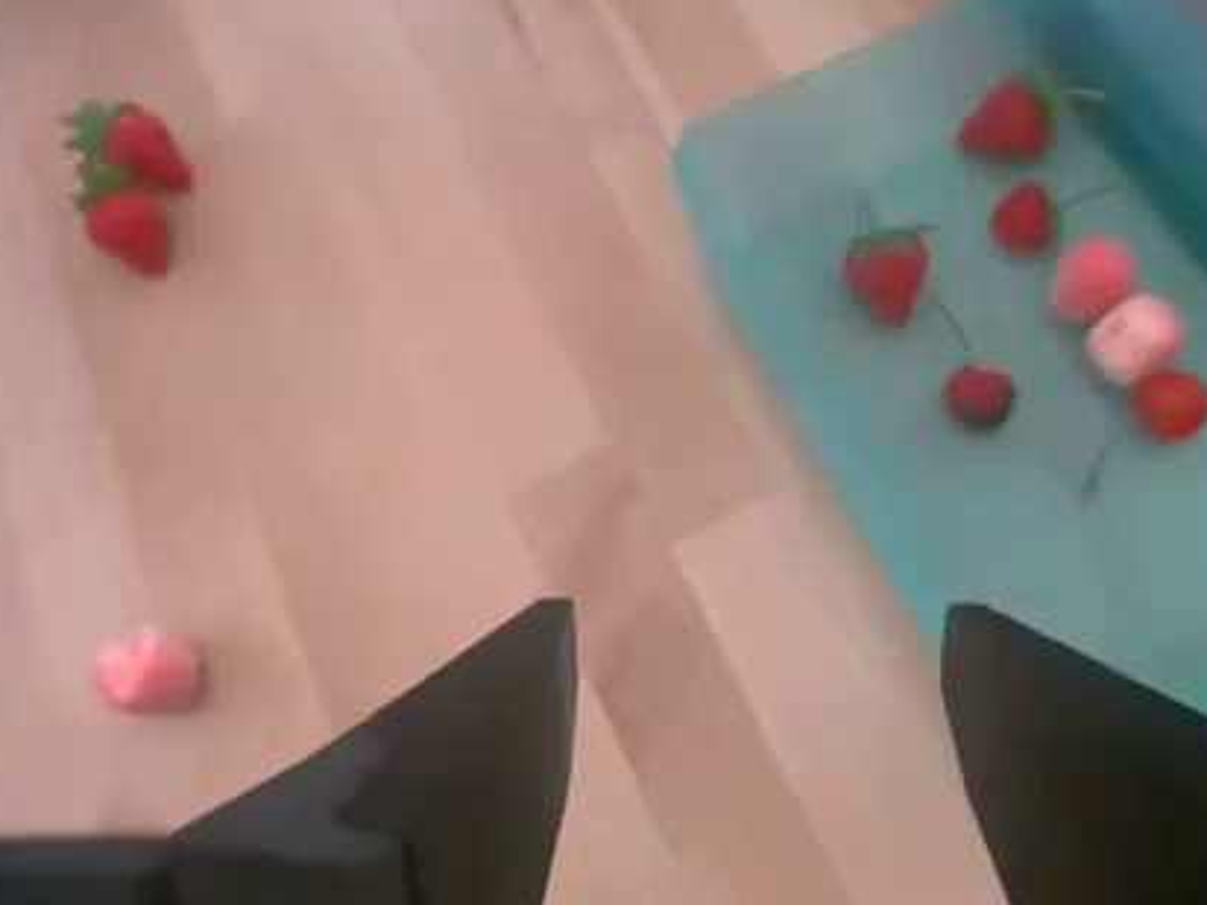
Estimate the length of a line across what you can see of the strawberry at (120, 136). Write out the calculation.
Real size ~ 5.5 cm
Edges: (66, 117), (185, 159)
Apparent size = sqrt((185 - 66)**2 + (159 - 117)**2) = 126 px
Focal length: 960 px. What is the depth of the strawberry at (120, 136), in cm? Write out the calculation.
Distance = focal length * real size / apparent size = 960 * 5.5 / 126 = 41.9 cm
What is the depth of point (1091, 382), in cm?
36.1
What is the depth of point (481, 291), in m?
0.403
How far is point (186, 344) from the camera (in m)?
0.408
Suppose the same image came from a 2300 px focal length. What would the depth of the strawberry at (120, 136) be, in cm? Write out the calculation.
Distance = focal length * real size / apparent size = 2300 * 5.5 / 126 = 100.4 cm
